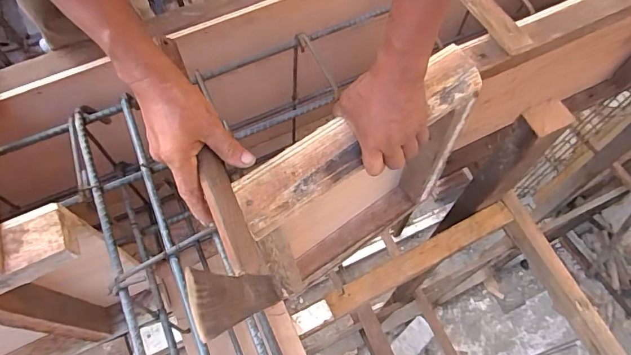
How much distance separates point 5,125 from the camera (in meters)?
0.60

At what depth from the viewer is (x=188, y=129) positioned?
1.387 ft

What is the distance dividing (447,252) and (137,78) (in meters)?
0.71

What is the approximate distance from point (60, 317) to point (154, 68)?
0.46 meters

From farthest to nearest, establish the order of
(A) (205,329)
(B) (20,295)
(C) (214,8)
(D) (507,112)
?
(D) (507,112)
(C) (214,8)
(B) (20,295)
(A) (205,329)

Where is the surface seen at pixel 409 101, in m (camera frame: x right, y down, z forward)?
(0.107, -0.086, 0.479)

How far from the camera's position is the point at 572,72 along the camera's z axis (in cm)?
90.1

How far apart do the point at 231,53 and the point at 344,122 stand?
256 millimetres

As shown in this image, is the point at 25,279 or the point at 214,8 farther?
the point at 214,8

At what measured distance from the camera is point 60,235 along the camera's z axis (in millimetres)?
478

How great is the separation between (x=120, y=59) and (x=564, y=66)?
32.93 inches

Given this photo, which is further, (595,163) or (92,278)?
(595,163)

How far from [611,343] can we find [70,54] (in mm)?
1069

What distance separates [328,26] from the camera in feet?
2.32

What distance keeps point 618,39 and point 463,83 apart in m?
0.56

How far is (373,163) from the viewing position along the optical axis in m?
0.52

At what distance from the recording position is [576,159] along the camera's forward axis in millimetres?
2477

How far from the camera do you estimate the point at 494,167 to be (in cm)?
78.1

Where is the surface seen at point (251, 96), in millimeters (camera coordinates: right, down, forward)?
(-125, -158, 828)

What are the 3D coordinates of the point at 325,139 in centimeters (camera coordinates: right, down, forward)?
(1.2, -4.7, 52.3)

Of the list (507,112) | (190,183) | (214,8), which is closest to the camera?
(190,183)

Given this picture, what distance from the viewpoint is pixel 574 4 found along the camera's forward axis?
65.1cm
